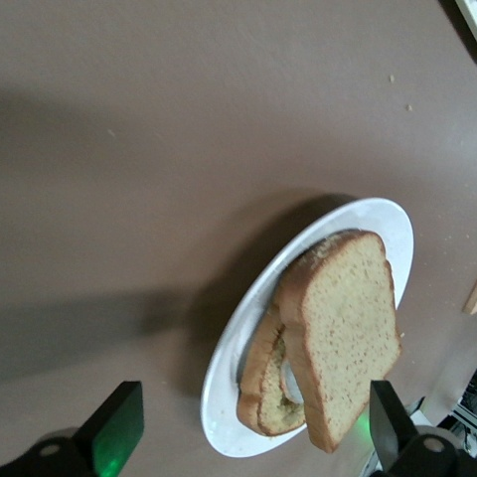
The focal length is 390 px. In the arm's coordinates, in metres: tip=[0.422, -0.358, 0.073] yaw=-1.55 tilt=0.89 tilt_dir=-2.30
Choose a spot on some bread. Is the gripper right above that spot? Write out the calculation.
Bread: at (334, 295)
Going straight down, the gripper lands at: (170, 298)
Error right in the image ≈ 0.088 m
Error up in the image ≈ -0.029 m
Image right, in the arm's axes = (cos(yaw), sin(yaw)) = (cos(-1.55), sin(-1.55)) = (0.021, -1.000)
Image up, in the arm's axes = (-sin(yaw), cos(yaw)) = (1.000, 0.021)
Move = error right * image right + error up * image up = 0.088 * (0.021, -1.000) + (-0.029) * (1.000, 0.021) = (-0.027, -0.089) m
Target = tip + move = (0.422, -0.358) + (-0.027, -0.089) = (0.395, -0.447) m
Distance to move = sqrt((-0.027)^2 + (-0.089)^2) = 0.093 m
Lined up (within 0.02 m)? 0.093 >= 0.02, so no
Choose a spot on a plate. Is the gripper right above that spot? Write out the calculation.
Plate: at (381, 216)
Going straight down, the gripper lands at: (170, 298)
Error right in the image ≈ 0.156 m
Error up in the image ≈ -0.006 m (measured in the arm's xy plane; from this camera angle, the point appears above the landing spot)
Image right, in the arm's axes = (cos(yaw), sin(yaw)) = (cos(-1.55), sin(-1.55)) = (0.021, -1.000)
Image up, in the arm's axes = (-sin(yaw), cos(yaw)) = (1.000, 0.021)
Move = error right * image right + error up * image up = 0.156 * (0.021, -1.000) + (-0.006) * (1.000, 0.021) = (-0.003, -0.156) m
Target = tip + move = (0.422, -0.358) + (-0.003, -0.156) = (0.419, -0.514) m
Distance to move = sqrt((-0.003)^2 + (-0.156)^2) = 0.156 m
Lined up (within 0.02 m)? 0.156 >= 0.02, so no
